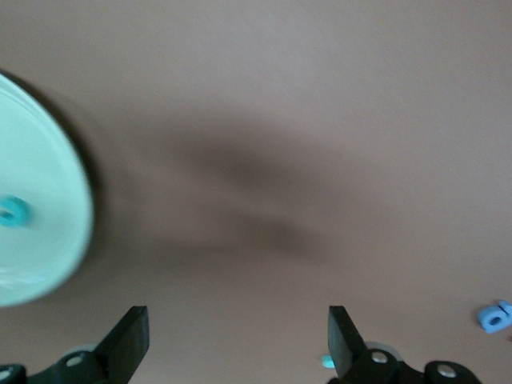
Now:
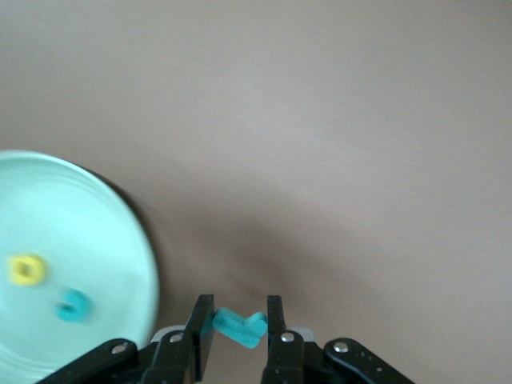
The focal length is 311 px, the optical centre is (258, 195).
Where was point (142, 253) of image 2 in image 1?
[66, 146]
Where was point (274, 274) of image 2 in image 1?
[210, 151]
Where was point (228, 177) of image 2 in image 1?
[140, 50]
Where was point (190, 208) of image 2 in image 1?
[108, 92]
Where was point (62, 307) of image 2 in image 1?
[4, 216]
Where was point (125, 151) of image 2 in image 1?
[13, 34]
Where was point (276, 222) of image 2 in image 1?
[202, 94]
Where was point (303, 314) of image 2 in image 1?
[247, 186]
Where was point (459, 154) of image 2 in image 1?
out of view
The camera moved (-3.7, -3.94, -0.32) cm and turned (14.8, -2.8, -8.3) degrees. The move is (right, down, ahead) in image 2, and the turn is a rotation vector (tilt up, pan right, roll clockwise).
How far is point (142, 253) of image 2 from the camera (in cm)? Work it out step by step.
Same point in image 1: (66, 146)
Lens distortion: small
With the camera's turn undone = (66, 146) rotated by (-14.8, 2.8, 8.3) degrees = (92, 202)
Disparity in y = 202 − 253 = -51 px
Pixels from centre = 202 − 195 = 7 px
Depth = (focal length × move down − pixels from centre × move ahead) ÷ disparity = (311 × (-3.94) − 7 × (-0.32)) ÷ (-51) = (-1225.34 − (-2.24)) ÷ (-51) = -1223.1 ÷ (-51) = 24.0 cm
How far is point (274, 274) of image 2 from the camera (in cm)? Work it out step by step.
Same point in image 1: (210, 151)
Lens distortion: small
With the camera's turn undone = (210, 151) rotated by (-14.8, 2.8, 8.3) degrees = (227, 226)
Disparity in y = 226 − 274 = -48 px
Pixels from centre = 226 − 195 = 31 px
Depth = (focal length × move down − pixels from centre × move ahead) ÷ disparity = (311 × (-3.94) − 31 × (-0.32)) ÷ (-48) = (-1225.34 − (-9.92)) ÷ (-48) = -1215.42 ÷ (-48) = 25.3 cm
